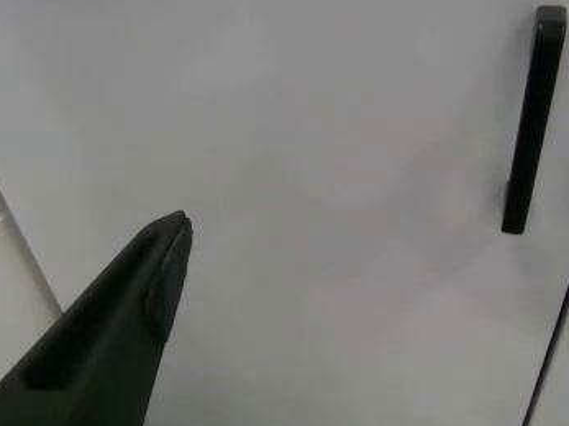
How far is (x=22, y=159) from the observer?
0.38 metres

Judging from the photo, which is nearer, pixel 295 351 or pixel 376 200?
pixel 376 200

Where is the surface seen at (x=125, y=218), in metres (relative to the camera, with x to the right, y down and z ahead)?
(-0.105, 0.005, 0.374)

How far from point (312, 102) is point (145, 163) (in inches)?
4.74

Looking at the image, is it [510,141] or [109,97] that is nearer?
[510,141]

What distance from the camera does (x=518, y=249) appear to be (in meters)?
0.27

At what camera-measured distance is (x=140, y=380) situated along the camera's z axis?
0.10 metres

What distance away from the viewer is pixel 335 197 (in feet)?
0.98

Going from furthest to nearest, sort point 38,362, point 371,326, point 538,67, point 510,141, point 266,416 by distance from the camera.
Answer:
1. point 266,416
2. point 371,326
3. point 510,141
4. point 538,67
5. point 38,362

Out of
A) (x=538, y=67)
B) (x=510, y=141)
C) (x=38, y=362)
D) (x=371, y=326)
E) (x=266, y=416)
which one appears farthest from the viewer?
(x=266, y=416)

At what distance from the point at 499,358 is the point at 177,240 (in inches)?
10.97

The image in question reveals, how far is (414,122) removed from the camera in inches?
10.01

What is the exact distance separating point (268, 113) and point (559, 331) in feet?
0.69

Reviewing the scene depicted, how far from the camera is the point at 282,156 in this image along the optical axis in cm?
29.5

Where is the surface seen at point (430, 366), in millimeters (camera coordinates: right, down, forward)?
(100, 106, 354)

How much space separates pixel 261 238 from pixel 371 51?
14.1 centimetres

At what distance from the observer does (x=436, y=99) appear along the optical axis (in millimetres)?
243

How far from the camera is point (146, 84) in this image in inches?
11.84

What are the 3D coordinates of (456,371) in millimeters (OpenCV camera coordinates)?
(116, 108, 347)

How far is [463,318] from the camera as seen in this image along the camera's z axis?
31.7cm

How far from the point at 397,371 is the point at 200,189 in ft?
0.60

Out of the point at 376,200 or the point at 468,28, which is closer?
the point at 468,28

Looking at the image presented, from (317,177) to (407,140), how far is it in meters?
0.06
